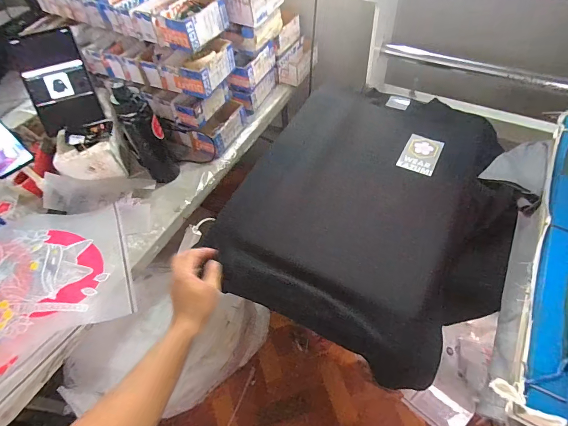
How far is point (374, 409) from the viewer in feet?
3.979

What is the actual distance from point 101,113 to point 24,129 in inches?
11.67

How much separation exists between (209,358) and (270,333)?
0.498 metres

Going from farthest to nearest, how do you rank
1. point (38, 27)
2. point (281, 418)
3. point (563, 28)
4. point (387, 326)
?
1. point (281, 418)
2. point (38, 27)
3. point (563, 28)
4. point (387, 326)

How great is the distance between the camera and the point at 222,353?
39.89 inches

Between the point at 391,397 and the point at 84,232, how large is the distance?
116.9cm

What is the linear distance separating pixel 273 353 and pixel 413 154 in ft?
3.347

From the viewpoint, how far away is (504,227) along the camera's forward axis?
660 millimetres

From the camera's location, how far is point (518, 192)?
0.665 meters

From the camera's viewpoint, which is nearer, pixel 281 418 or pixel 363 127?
pixel 363 127

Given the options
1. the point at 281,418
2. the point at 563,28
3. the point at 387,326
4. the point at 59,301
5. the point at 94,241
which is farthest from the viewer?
the point at 281,418

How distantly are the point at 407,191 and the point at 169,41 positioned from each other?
67.9 centimetres

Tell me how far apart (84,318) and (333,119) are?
724mm

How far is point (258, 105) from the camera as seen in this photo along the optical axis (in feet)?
3.513

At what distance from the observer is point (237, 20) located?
886 mm

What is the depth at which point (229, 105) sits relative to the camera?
1023 mm

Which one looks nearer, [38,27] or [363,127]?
[363,127]

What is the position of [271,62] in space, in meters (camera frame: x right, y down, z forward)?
(-0.040, -0.476, 1.048)

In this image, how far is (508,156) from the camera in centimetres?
76.2

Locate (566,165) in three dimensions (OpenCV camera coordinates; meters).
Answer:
(0.534, -0.090, 0.625)

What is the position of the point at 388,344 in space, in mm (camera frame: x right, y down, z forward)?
(174, 219, 552)

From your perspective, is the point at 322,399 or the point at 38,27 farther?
the point at 322,399

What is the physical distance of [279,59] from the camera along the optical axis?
1081 mm
